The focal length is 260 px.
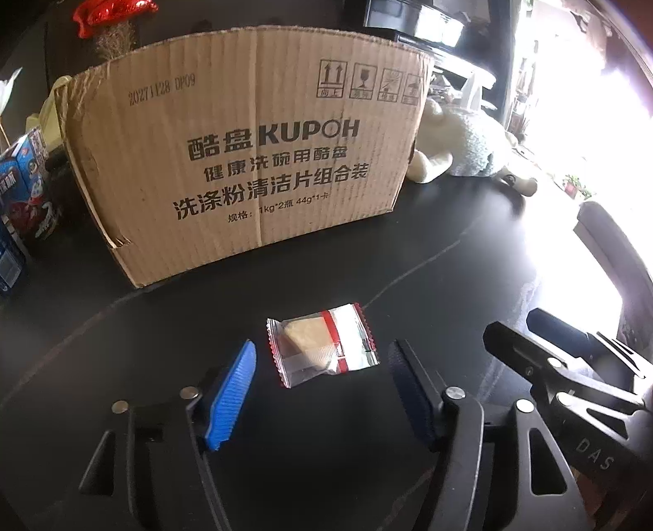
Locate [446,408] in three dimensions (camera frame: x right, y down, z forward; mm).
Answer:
(38, 44, 64)

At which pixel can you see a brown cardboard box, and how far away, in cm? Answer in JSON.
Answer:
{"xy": [246, 149], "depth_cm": 12.5}

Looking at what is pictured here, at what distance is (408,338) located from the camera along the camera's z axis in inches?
6.25

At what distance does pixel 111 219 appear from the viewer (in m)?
0.104

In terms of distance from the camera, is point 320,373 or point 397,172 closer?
point 320,373

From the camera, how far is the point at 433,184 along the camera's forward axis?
0.301 m

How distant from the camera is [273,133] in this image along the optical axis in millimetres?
125

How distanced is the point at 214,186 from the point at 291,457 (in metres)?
0.154

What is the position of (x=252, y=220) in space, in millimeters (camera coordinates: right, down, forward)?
(-49, -30, 163)

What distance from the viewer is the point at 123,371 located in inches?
4.51

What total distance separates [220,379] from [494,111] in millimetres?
2351

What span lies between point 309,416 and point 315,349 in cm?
3.9

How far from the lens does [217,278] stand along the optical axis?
0.171 metres

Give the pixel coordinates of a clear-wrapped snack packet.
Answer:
(323, 343)

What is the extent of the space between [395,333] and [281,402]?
3.34 inches

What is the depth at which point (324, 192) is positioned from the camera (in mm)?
176

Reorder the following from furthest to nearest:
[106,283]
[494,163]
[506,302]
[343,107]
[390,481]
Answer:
[494,163]
[506,302]
[106,283]
[343,107]
[390,481]

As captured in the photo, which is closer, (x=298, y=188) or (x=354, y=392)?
(x=354, y=392)

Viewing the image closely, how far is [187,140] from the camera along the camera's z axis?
0.103 meters
